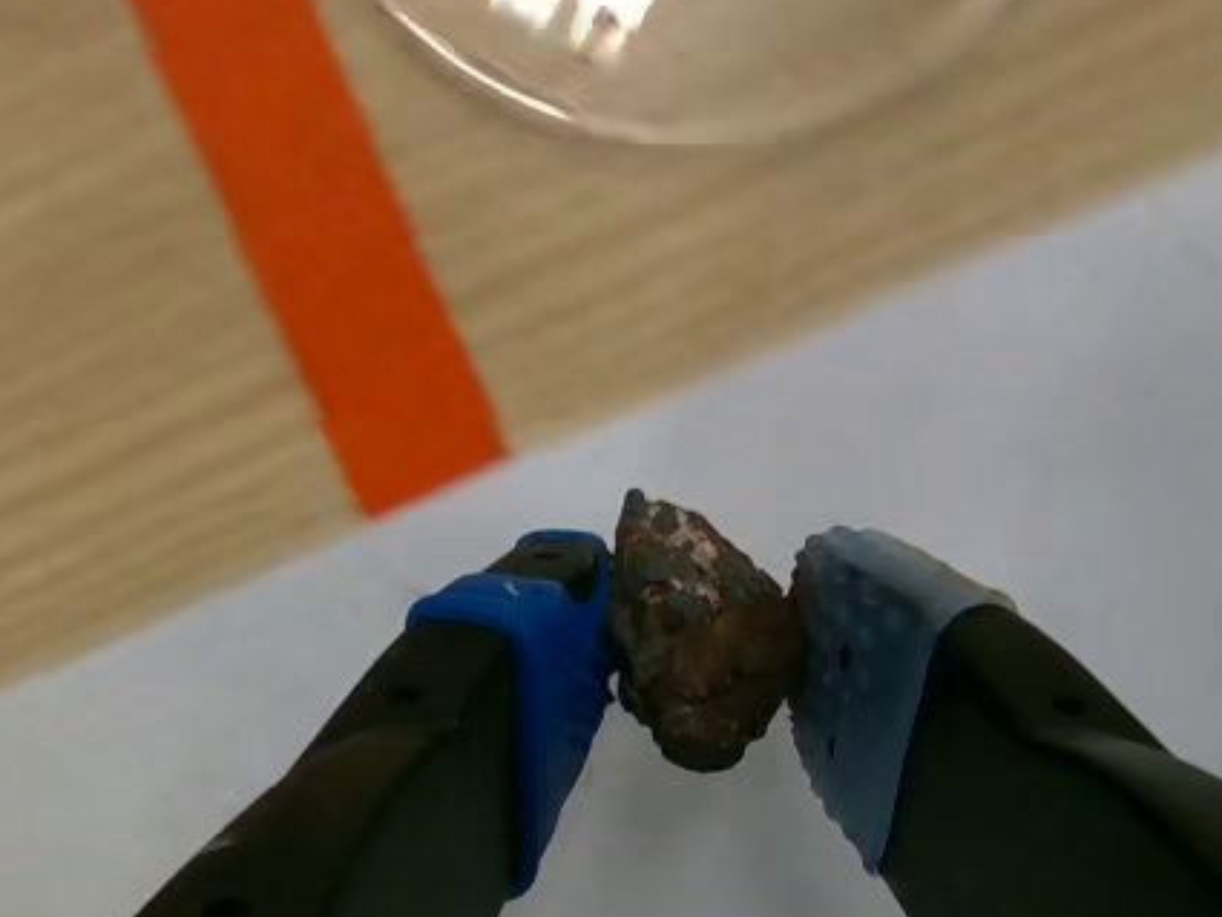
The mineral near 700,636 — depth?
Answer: It's roughly 13.6 centimetres from the lens.
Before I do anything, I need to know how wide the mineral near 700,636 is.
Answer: Best guess: 2.7 centimetres.
